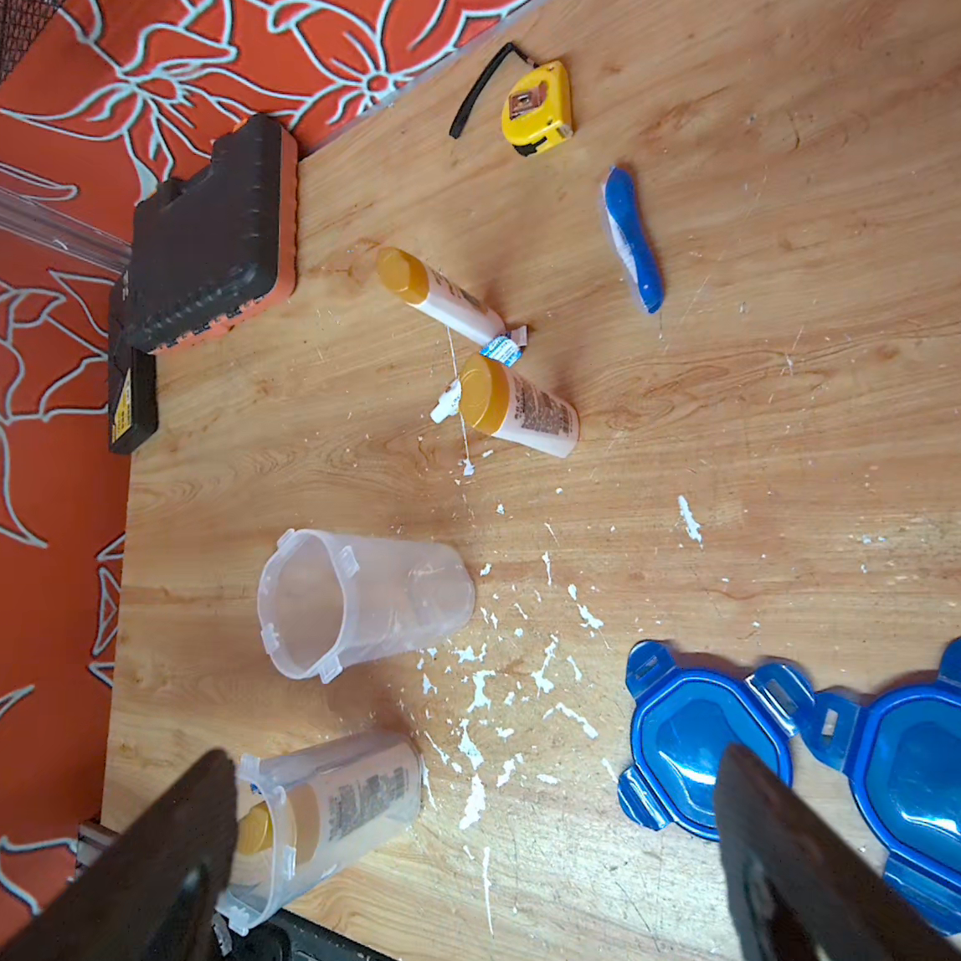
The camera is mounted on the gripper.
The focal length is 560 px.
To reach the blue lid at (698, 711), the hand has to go right.
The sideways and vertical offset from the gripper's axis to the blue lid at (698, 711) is 12.5 cm to the right and 17.9 cm down.
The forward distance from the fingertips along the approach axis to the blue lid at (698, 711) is 16.7 cm.
